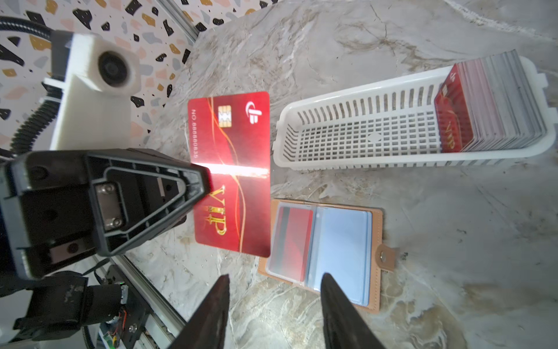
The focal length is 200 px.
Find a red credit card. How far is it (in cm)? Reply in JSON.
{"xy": [238, 144], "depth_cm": 11.1}
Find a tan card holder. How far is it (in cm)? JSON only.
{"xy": [341, 241], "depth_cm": 24.1}
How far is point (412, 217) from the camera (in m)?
0.221
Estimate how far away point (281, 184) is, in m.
0.323
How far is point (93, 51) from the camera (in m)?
0.125
